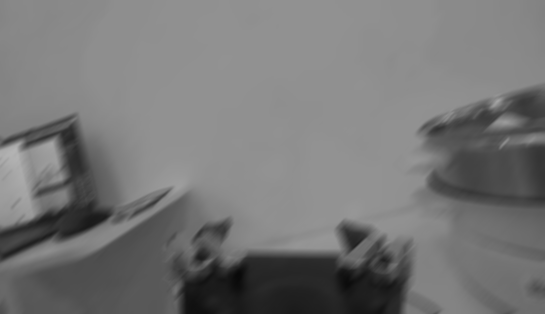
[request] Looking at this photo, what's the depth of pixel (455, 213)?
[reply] approximately 34.3 cm
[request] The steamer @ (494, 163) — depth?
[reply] approximately 27.8 cm
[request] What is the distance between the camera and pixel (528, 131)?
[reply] approximately 25.0 cm
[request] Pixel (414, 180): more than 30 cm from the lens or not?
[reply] yes
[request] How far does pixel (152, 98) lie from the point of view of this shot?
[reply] approximately 71.7 cm
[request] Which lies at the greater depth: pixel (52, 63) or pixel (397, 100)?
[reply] pixel (52, 63)
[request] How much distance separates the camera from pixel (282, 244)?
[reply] approximately 70.5 cm
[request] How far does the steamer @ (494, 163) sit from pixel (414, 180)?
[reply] approximately 40.3 cm
